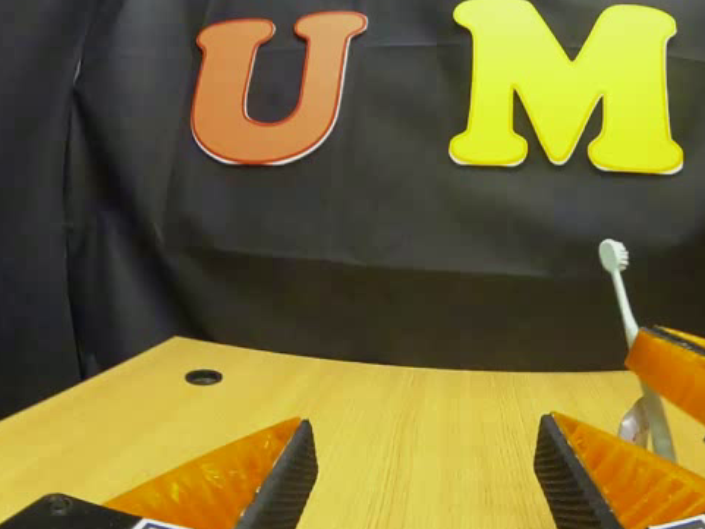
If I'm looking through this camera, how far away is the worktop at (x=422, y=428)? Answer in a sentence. The worktop at (x=422, y=428) is at a depth of 47.8 cm.
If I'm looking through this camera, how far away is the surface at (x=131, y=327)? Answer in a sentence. The surface at (x=131, y=327) is at a depth of 71.9 cm.
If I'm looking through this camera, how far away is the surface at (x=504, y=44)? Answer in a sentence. The surface at (x=504, y=44) is at a depth of 58.3 cm.
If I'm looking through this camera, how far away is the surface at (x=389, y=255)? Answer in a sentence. The surface at (x=389, y=255) is at a depth of 65.3 cm.
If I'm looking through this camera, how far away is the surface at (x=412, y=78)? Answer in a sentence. The surface at (x=412, y=78) is at a depth of 62.5 cm.
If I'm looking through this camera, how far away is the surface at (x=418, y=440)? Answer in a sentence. The surface at (x=418, y=440) is at a depth of 45.7 cm.
